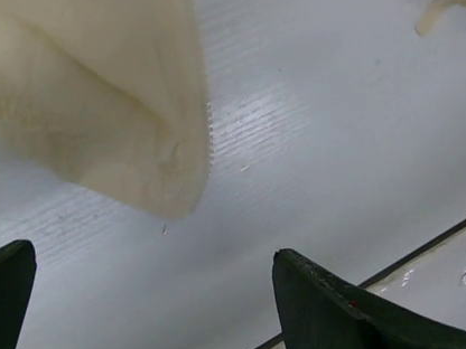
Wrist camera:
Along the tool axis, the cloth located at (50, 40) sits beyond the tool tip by 3 inches.
